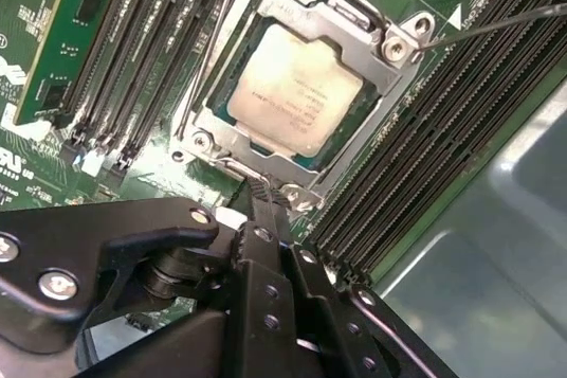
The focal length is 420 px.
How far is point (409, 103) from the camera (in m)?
0.171
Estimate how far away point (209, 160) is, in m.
0.181
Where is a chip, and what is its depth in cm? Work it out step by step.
Position in the image: (295, 93)
Endpoints: (262, 146), (323, 42)
Size in pixels = sqrt((323 - 262)**2 + (146 - 42)**2) = 121 px
Actual size ~ 4.5 cm
Depth = focal length * actual size / size in pixels = 420 * 4.5 / 121 = 15.6 cm
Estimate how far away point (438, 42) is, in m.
0.161
